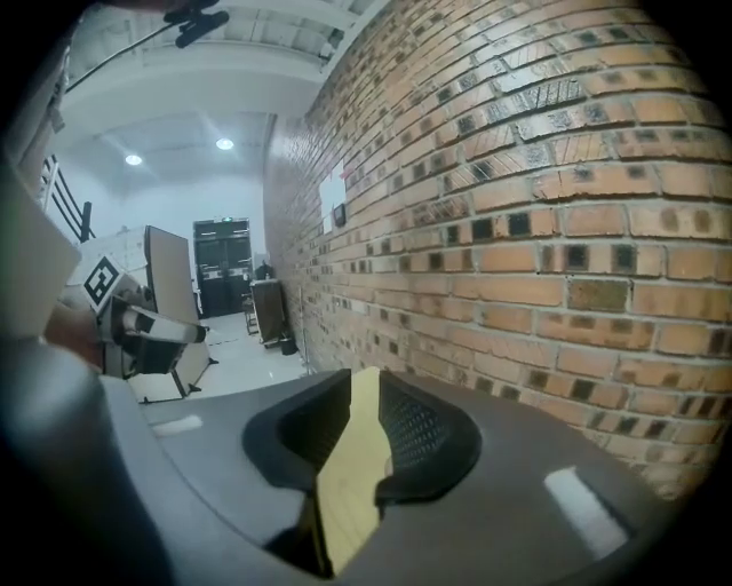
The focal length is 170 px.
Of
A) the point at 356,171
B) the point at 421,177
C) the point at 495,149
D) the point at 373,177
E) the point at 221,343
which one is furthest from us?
the point at 221,343

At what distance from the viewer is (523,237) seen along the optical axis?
0.245 meters

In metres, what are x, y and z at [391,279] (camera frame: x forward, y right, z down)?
(0.563, 0.085, -0.023)

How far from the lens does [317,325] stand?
1.349 metres

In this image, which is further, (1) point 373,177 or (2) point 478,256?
(1) point 373,177

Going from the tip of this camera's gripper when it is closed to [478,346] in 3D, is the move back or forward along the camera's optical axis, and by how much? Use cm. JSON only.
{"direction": "forward", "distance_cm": 24.1}

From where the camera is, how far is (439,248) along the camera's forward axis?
40.1 centimetres

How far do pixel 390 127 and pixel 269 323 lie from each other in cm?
270.3

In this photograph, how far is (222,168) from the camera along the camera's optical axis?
3.734 m

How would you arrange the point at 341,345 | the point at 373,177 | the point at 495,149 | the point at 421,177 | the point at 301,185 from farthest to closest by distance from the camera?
the point at 301,185
the point at 341,345
the point at 373,177
the point at 421,177
the point at 495,149

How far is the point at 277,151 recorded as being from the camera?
2231 millimetres

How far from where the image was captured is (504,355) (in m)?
0.297

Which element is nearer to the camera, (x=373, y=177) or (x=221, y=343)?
(x=373, y=177)

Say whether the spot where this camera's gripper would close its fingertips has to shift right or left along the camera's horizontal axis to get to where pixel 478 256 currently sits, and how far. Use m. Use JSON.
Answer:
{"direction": "right", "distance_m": 0.246}

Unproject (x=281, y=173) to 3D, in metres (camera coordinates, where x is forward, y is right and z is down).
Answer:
(1.918, -1.115, -1.507)

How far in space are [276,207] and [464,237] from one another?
2.946m

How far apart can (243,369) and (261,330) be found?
619mm

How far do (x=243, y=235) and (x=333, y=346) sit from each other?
17.722 feet

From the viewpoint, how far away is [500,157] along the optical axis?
0.238m

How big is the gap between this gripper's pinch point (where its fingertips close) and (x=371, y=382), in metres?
0.604

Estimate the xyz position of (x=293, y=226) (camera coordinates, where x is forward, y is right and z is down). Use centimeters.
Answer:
(157.1, -71.3, -59.8)

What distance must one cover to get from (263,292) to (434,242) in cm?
261.4

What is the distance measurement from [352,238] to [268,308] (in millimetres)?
2273

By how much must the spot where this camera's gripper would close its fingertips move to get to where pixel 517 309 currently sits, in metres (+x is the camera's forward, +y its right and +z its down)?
(0.166, 0.303, -0.009)

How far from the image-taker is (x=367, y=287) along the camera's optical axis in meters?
0.684

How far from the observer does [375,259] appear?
2.016 feet

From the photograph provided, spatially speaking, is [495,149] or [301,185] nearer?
[495,149]
